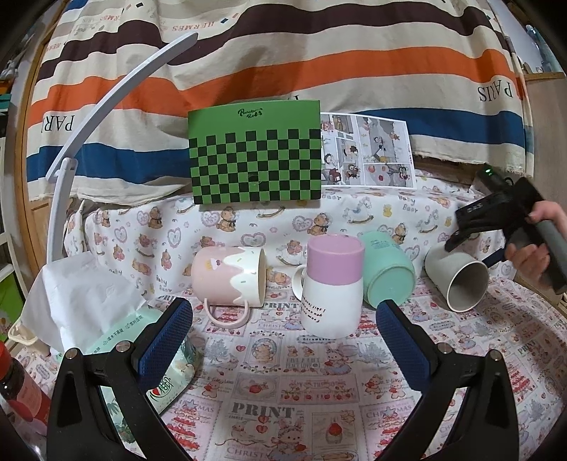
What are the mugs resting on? a patterned cloth
When you look at this picture and think about how far things are from the camera, which would you say is nearer, the cloth seen at (x=284, y=390) or the pink mug seen at (x=229, y=277)? Answer in a sentence. The cloth is nearer.
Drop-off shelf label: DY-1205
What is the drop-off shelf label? DY-1205
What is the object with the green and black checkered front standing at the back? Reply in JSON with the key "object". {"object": "box"}
How far back from the lens is the lilac-topped mug seen at (x=333, y=284)? Answer in a sentence. It's about 214 mm away.
Judge whether the wipes pack seen at (x=127, y=328) lies more than 78 mm away from the camera. Write 1 for yes and 0 for no. 1
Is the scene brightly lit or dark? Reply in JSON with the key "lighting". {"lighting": "bright"}
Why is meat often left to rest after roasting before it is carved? Resting helps the meat keep more of its juices when it is cut.
does the point at (x=424, y=104) sit closer to the lens than the teal mug seen at (x=388, y=273) does
Write 1 for yes and 0 for no. 0
